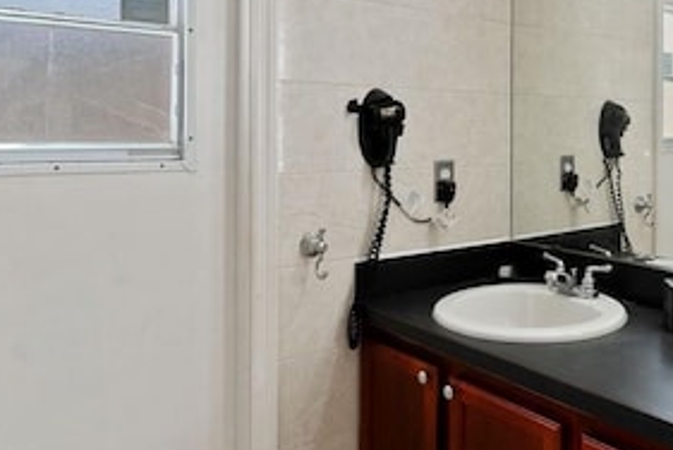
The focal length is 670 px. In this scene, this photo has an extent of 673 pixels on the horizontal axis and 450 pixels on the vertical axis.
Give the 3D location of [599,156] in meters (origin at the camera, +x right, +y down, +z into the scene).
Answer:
(0.80, -0.21, 1.92)

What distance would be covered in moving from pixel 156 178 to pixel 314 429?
763mm

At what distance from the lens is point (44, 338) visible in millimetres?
1655

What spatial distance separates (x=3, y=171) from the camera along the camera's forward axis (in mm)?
1571

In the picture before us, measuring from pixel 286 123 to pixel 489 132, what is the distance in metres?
0.68

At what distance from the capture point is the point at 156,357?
5.79 ft

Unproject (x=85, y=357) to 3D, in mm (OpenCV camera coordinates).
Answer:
(-522, 282, 1696)

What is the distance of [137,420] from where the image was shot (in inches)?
69.3

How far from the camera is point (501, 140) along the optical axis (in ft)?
6.92

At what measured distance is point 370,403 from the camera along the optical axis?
75.0 inches

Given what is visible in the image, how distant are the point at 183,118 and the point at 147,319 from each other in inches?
18.7

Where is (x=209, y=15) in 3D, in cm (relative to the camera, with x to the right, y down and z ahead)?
(-29, -51, 172)

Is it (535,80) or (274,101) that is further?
(535,80)

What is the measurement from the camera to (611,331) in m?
1.47

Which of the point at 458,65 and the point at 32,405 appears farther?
the point at 458,65

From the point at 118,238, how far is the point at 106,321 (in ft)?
0.62

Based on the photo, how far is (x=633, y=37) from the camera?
1.80 meters

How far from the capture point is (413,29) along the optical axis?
1898mm

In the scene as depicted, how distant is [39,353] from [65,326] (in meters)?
0.07

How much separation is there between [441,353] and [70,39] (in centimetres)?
106

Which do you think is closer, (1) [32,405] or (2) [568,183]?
(1) [32,405]
